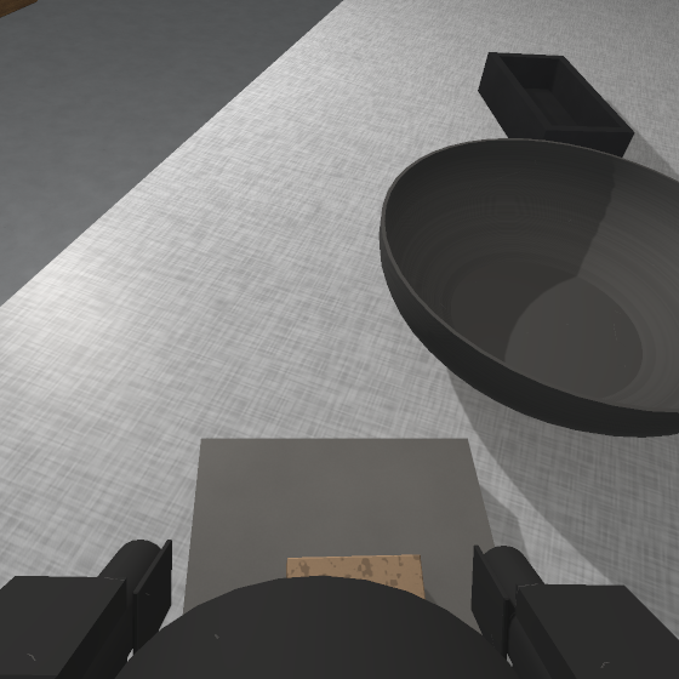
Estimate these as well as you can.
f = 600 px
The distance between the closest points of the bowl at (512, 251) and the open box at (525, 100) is 8.0 cm.
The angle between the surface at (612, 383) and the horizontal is 0°.
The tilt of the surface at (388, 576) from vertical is 80°.
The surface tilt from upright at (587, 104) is 0°.
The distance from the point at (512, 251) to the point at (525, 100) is 17.8 cm.
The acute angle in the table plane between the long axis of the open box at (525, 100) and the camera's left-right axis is 82°.
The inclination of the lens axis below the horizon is 47°.
